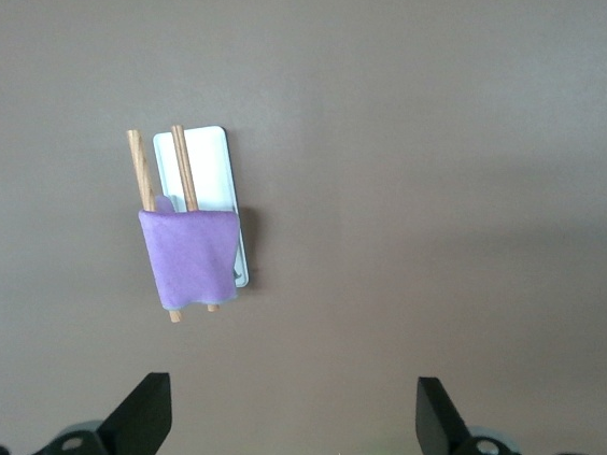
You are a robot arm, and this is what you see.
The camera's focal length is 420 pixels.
the spot at pixel x=498, y=43-the spot at pixel x=36, y=273 closer to camera: The spot at pixel x=498, y=43.
depth reading for the spot at pixel x=393, y=301: 61.7 centimetres.
depth at the spot at pixel x=465, y=331: 61.0 centimetres.
